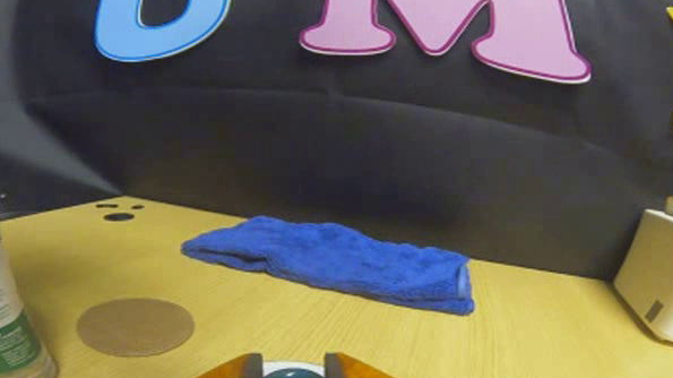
[request] Check whether the distance from the camera to pixel (509, 286) is below 0.2 m.
A. No B. Yes
[reply] A. No
[request] What's the camera depth reading for pixel (477, 131)?
A. 0.468 m B. 0.213 m C. 0.097 m D. 0.044 m
[reply] A. 0.468 m
[request] Could you check if the round coaster near (136, 326) is closer to the camera than 0.1 m?
A. No B. Yes
[reply] A. No
[request] does pixel (199, 175) sit closer to the lens than pixel (398, 34) does
A. No B. Yes
[reply] A. No
[request] How far from the camera would you say the blue towel near (346, 263) is?
A. 1.947 m B. 0.926 m C. 0.441 m
[reply] C. 0.441 m
[request] Report the depth value at pixel (136, 153).
A. 0.322 m B. 1.252 m C. 0.635 m D. 0.163 m
[reply] C. 0.635 m
